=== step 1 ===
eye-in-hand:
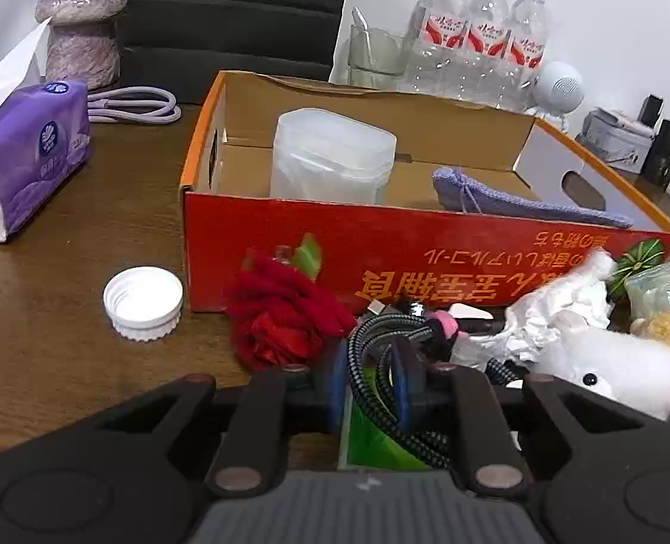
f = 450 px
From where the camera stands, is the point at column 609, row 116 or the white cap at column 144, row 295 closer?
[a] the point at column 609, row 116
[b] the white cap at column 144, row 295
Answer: [b]
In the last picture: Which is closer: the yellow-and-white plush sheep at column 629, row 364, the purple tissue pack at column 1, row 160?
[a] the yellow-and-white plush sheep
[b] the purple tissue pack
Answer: [a]
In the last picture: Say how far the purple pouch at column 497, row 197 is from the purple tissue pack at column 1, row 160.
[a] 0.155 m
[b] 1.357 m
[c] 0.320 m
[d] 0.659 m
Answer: [c]
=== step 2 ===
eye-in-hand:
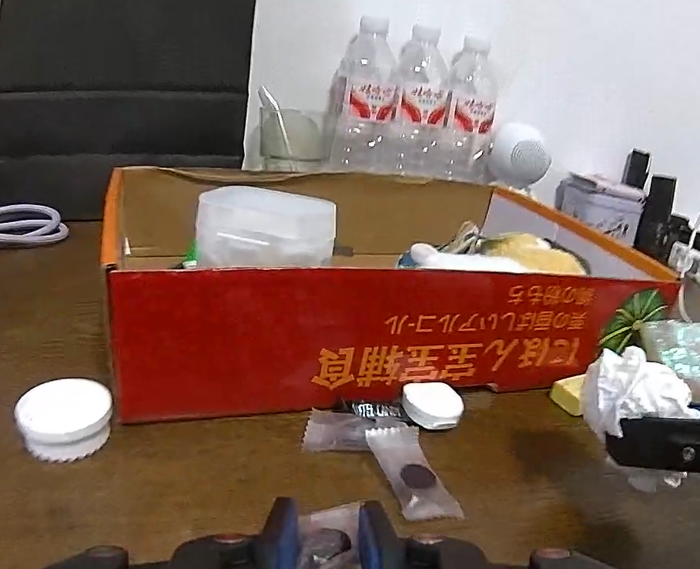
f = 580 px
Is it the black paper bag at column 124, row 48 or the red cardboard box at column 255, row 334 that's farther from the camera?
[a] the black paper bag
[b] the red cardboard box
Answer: [a]
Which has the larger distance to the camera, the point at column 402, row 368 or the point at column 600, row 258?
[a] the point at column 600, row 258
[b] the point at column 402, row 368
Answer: [a]
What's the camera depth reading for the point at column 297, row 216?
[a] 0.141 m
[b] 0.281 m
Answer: [b]
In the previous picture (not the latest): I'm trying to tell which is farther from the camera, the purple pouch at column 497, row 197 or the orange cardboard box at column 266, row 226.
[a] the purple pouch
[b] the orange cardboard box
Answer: [a]
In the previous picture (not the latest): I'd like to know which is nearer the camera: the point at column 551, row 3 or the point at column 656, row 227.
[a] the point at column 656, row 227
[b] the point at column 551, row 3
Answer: [a]
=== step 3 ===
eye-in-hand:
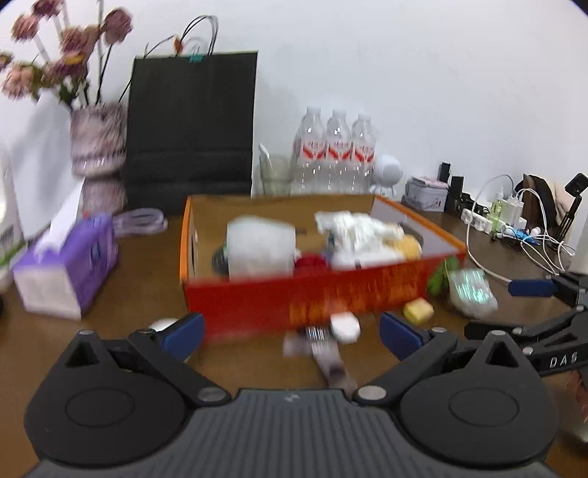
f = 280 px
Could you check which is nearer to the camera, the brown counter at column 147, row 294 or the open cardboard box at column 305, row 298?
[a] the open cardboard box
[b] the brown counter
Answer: [a]
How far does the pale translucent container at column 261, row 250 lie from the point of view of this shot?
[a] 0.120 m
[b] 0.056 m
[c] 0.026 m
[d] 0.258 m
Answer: [d]
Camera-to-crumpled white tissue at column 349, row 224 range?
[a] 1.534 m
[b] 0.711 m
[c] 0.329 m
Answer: [c]
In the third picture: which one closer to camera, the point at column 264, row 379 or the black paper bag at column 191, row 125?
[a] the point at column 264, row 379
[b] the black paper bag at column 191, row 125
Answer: [a]
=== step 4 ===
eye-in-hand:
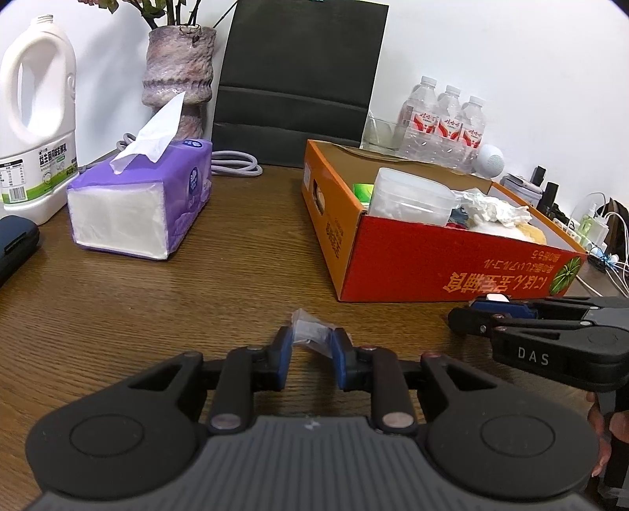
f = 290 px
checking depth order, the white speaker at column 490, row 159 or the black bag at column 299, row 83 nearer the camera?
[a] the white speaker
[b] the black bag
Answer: [b]
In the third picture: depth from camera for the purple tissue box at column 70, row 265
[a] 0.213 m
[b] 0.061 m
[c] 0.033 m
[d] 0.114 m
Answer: [a]
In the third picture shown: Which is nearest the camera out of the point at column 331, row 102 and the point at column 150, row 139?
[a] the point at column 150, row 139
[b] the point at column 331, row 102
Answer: [a]
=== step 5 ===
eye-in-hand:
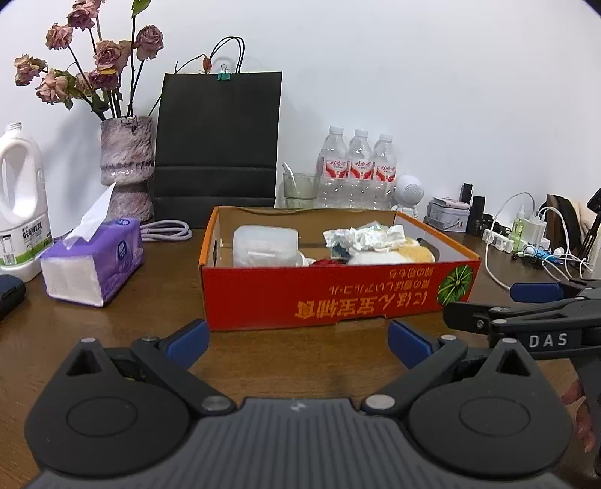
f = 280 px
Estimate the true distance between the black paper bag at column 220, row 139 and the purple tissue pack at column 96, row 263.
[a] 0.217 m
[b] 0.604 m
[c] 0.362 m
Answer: [c]
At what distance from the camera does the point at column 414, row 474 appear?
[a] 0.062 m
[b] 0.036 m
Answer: [b]
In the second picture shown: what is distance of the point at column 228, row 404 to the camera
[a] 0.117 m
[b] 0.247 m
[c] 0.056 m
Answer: [b]
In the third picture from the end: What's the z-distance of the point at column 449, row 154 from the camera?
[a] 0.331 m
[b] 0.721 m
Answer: [b]
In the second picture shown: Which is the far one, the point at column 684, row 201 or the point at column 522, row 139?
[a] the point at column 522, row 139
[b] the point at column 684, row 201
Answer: [b]
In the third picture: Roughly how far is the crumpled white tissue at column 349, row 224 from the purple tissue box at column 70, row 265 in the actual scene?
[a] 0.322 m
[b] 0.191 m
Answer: [a]
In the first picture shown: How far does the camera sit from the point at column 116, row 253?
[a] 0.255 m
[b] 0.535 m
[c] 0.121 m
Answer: [a]
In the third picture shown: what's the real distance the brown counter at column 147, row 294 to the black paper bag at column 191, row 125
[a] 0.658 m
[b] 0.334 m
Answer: [b]
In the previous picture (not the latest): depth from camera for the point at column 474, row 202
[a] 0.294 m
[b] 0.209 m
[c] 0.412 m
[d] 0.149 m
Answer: [a]
